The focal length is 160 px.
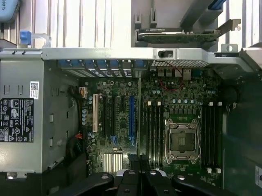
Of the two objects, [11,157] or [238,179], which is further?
[238,179]

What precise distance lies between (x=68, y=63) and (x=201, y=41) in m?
0.27

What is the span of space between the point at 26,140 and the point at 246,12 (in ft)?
1.76

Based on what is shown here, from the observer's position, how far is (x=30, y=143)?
230mm

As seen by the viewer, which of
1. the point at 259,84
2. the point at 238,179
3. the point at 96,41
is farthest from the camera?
the point at 96,41

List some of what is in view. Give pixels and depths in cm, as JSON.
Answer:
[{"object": "ram", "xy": [140, 122], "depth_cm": 36.9}, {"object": "CPU socket", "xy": [182, 141], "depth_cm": 36.5}]

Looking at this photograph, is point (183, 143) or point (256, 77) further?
point (183, 143)

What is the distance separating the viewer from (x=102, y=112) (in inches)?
14.69

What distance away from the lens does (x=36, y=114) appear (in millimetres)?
230

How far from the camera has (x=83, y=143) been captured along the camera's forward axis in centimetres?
35.2

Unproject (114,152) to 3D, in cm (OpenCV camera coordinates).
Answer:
(-3.7, 12.1, 37.1)

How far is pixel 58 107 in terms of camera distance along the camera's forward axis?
0.913 ft

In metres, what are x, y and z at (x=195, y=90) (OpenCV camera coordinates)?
(0.149, -0.023, 0.369)

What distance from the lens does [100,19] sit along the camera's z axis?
393 mm

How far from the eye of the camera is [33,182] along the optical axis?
0.742 ft

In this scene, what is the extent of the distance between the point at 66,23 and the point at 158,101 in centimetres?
29.5

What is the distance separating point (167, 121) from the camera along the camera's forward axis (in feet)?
1.21

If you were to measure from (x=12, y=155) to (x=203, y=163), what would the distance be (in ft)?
1.20
